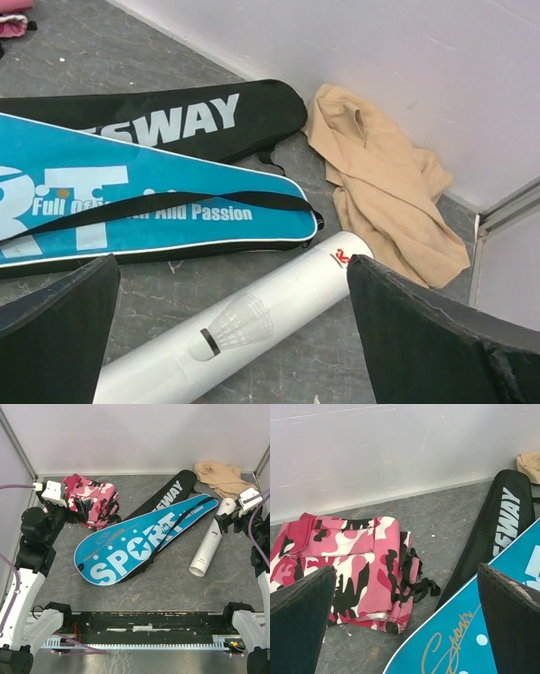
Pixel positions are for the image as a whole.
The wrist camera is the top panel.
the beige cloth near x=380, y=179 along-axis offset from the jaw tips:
29.9 cm
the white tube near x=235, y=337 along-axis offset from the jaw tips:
6.3 cm
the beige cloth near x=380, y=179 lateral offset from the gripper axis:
19.3 cm right
